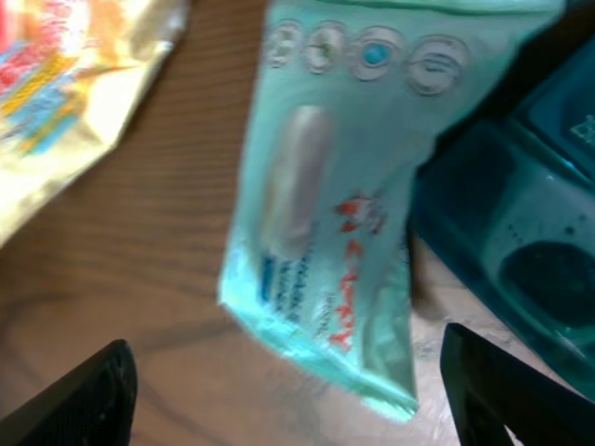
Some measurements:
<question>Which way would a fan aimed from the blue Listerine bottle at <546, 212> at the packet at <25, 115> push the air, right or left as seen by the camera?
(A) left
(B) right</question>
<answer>(A)</answer>
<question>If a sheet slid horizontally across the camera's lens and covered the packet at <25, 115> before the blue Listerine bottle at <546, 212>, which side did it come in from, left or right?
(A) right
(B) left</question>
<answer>(B)</answer>
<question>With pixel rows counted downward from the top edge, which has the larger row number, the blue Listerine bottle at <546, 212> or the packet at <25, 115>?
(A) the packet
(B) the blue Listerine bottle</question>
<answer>(B)</answer>
